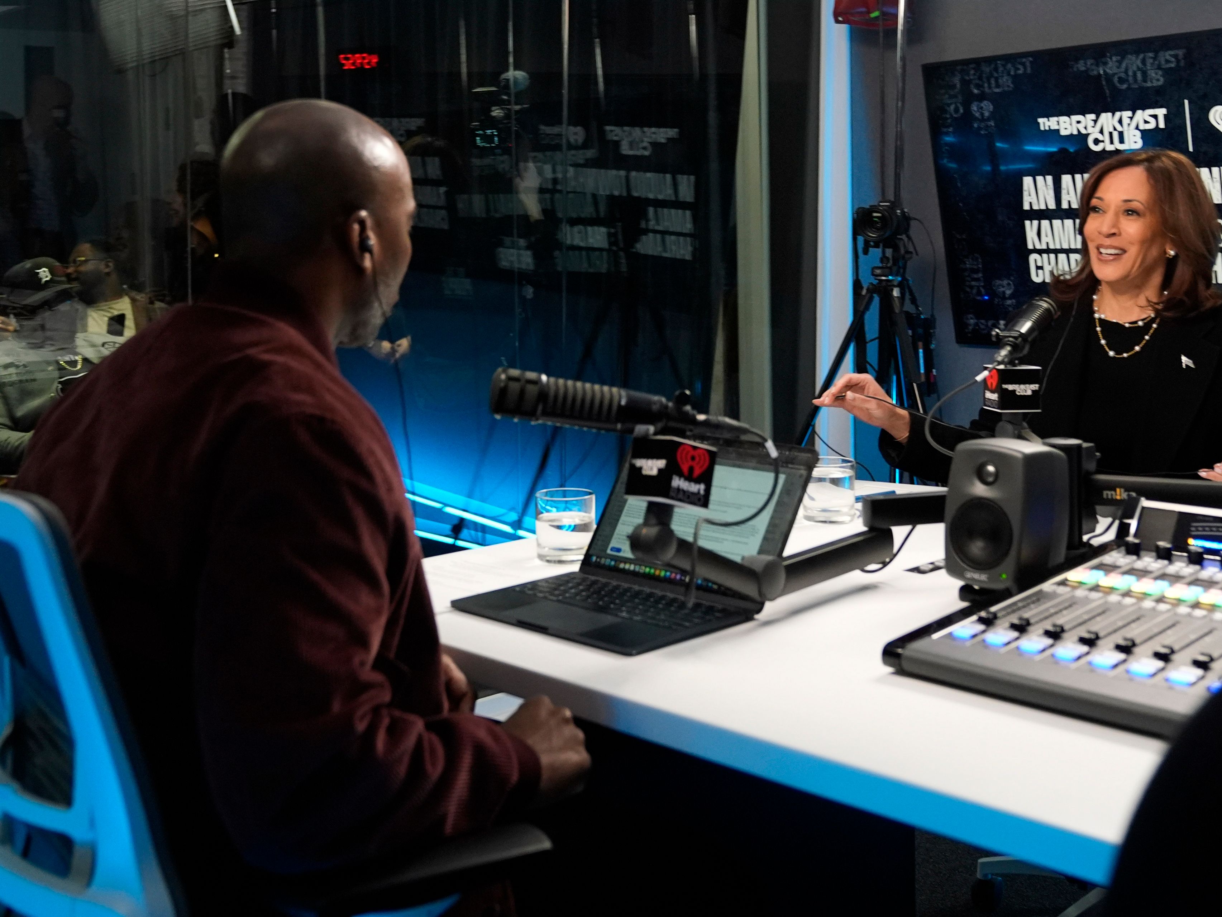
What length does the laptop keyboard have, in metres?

0.26 m

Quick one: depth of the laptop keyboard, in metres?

2.15 m

